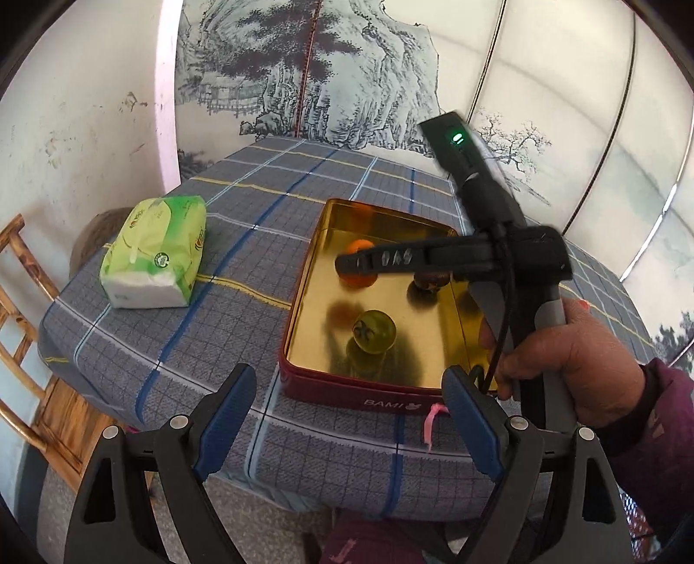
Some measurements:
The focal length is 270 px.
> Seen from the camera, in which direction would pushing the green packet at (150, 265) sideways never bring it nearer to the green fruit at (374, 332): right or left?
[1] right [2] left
2
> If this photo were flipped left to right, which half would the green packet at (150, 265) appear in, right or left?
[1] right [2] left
1
